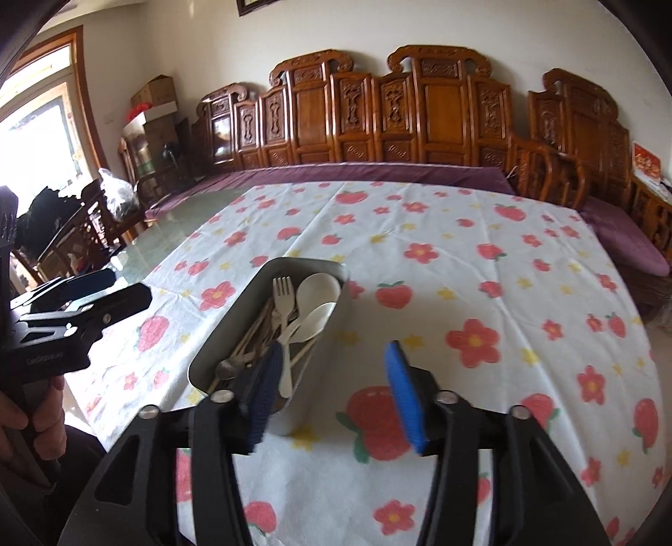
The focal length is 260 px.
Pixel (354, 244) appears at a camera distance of 18 inches.
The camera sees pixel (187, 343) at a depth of 13 inches.
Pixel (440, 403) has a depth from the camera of 3 inches.
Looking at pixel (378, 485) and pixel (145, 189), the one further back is pixel (145, 189).
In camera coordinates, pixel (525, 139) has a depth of 29 inches.
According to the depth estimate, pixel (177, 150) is 57 inches from the camera.
